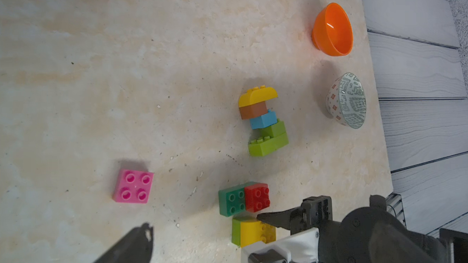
Q: Turn the photo upside down with a half-turn. Is the pink brick seen at (134, 182) then to the left or right of the yellow curved brick seen at (258, 94)?
A: right
Q: Which way should the pink brick seen at (134, 182) slide to reach the farther side edge of the photo, left or right?
A: right
Q: Reading the photo row by row from the top, which of the pink brick seen at (134, 182) or the yellow curved brick seen at (258, 94) would you reach first?
A: the yellow curved brick
